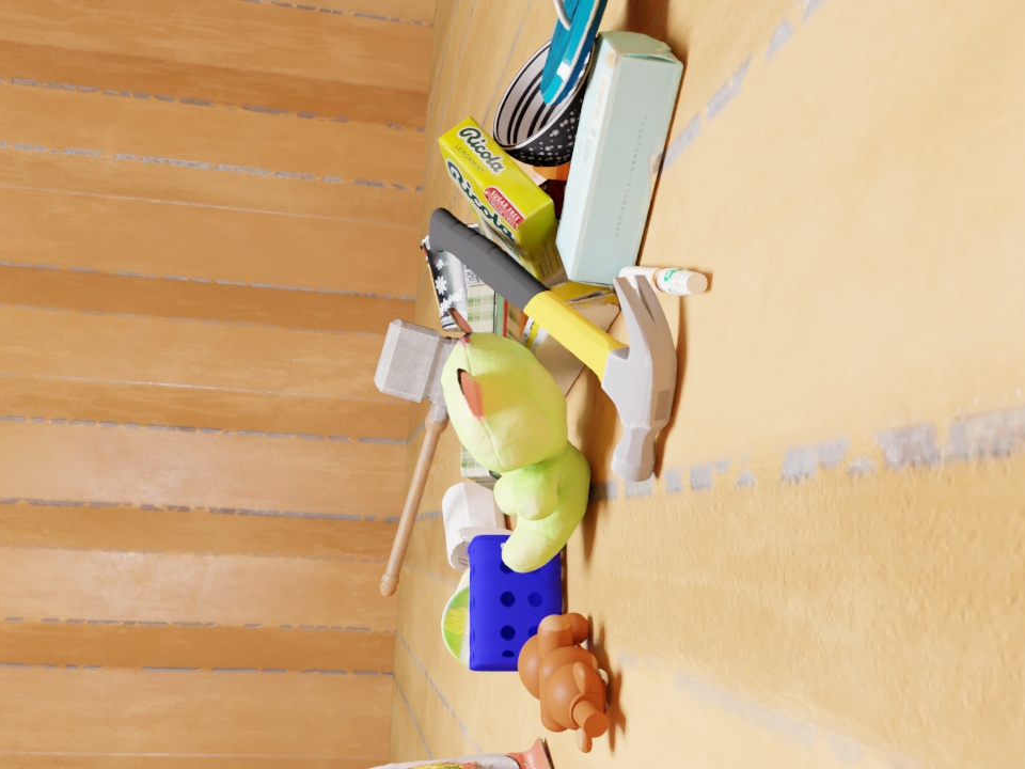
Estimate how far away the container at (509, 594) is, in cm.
90.2
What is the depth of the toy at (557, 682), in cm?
74.6
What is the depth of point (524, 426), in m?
0.75
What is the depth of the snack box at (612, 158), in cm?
72.8
